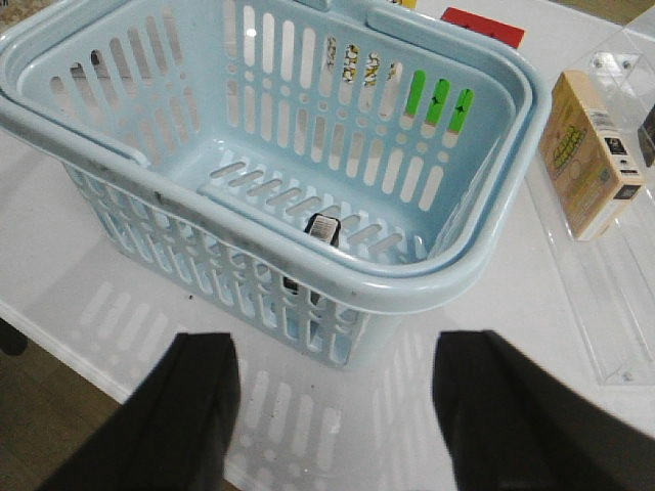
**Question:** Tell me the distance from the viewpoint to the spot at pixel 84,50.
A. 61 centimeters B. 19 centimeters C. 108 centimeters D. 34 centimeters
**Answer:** D

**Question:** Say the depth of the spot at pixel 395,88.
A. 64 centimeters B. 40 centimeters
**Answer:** B

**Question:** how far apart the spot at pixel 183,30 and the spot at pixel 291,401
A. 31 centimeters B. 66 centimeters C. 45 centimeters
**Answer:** A

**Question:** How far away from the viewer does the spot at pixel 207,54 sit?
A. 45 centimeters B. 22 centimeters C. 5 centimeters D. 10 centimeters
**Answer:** A

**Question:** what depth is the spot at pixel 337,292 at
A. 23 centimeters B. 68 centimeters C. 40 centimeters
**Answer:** A

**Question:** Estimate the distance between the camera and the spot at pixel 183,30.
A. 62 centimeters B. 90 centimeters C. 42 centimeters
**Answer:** C

